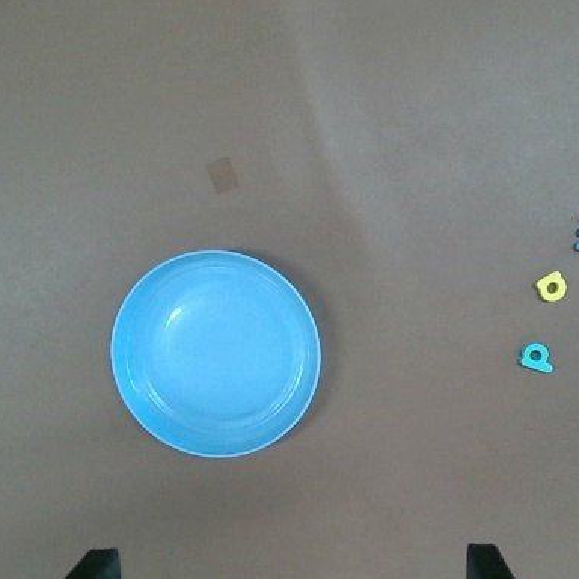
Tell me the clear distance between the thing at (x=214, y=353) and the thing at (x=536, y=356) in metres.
0.192

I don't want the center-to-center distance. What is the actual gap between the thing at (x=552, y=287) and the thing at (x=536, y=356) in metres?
0.041

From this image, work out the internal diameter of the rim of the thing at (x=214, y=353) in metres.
0.186

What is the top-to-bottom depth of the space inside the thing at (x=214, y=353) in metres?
0.019

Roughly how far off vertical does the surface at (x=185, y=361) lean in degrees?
88

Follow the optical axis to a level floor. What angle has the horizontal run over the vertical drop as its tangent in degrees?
6

